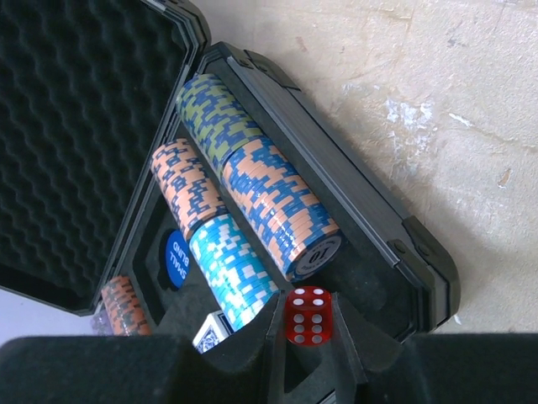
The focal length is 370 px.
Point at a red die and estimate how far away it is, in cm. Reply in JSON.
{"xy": [307, 316], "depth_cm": 13.0}
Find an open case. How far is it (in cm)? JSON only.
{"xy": [350, 206], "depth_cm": 16.4}
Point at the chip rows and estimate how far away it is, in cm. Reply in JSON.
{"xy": [276, 203], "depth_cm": 17.5}
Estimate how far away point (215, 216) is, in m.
0.22
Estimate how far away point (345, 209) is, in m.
0.17
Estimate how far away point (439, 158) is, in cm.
19.0
